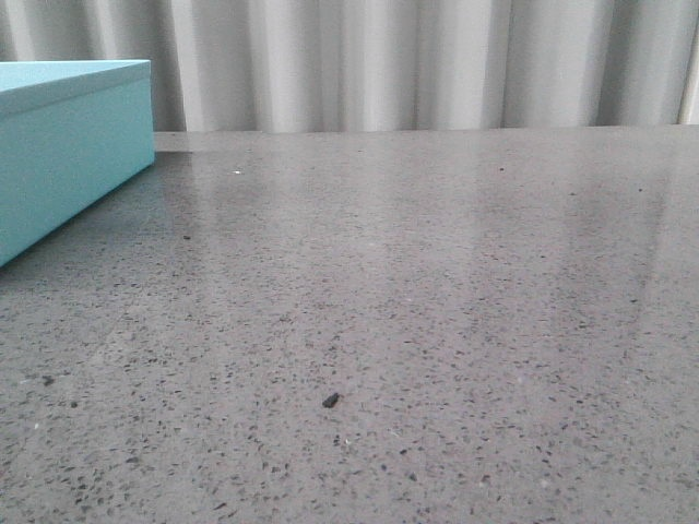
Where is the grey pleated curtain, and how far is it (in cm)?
(216, 64), 71.7 cm
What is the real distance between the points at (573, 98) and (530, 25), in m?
0.120
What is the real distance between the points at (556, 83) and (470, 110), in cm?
12.3
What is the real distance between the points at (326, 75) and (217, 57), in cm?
14.7
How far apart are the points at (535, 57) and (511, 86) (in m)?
0.055
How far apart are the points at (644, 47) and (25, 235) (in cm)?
74.4
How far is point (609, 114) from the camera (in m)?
0.777
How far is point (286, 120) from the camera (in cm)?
71.6
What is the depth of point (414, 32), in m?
0.759
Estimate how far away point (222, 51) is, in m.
0.719
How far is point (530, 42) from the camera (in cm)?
73.6
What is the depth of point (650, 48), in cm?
69.7
